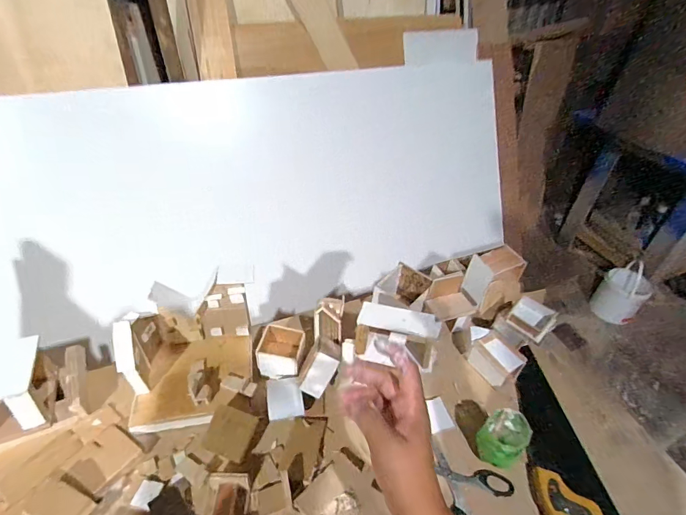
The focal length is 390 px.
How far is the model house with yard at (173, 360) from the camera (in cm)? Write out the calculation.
Edge pixels: (157, 281), (157, 432)
Physical size ~ 22.8 cm
Size in the image = 432 - 281 = 151 px
Depth = focal length * physical size / size in the image = 390 * 22.8 / 151 = 58.9 cm
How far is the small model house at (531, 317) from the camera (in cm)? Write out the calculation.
Edge pixels: (513, 305), (550, 331)
Physical size ~ 7.9 cm
Size in the image = sqrt((550 - 513)**2 + (331 - 305)**2) = 45 px
Depth = focal length * physical size / size in the image = 390 * 7.9 / 45 = 68.5 cm
